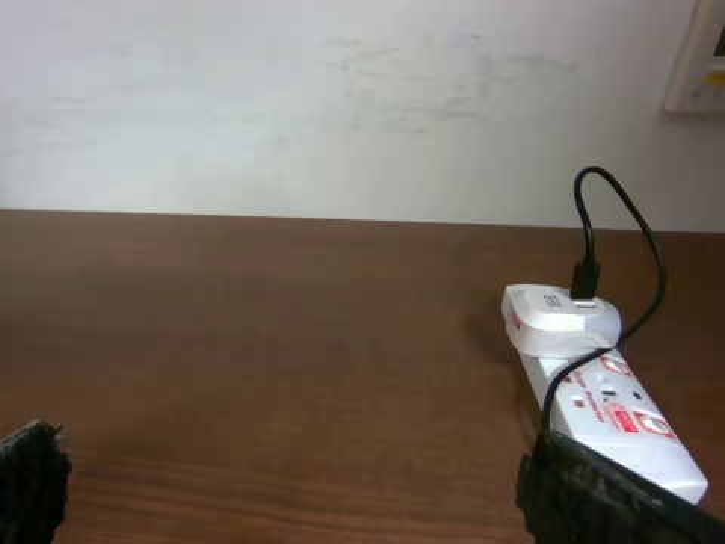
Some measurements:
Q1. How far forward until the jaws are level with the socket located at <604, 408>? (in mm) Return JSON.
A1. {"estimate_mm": 167}

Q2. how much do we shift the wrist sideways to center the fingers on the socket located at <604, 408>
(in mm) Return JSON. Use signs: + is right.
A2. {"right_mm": 188}

